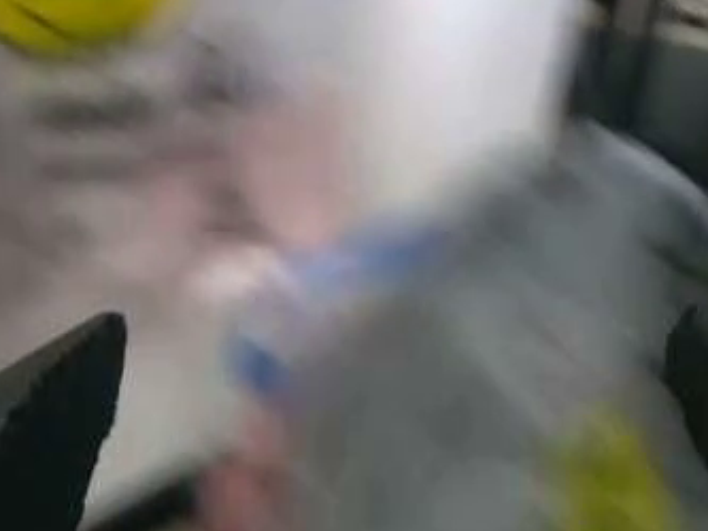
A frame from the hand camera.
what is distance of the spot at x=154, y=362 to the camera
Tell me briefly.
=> The camera is 50.0 centimetres from the spot at x=154, y=362.
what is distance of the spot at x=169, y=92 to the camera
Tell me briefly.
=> The camera is 39.1 centimetres from the spot at x=169, y=92.
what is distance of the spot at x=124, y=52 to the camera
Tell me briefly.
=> The camera is 37.1 centimetres from the spot at x=124, y=52.
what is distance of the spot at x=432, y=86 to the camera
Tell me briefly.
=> The camera is 59.4 centimetres from the spot at x=432, y=86.
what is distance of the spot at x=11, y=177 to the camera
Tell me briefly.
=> The camera is 35.2 centimetres from the spot at x=11, y=177.
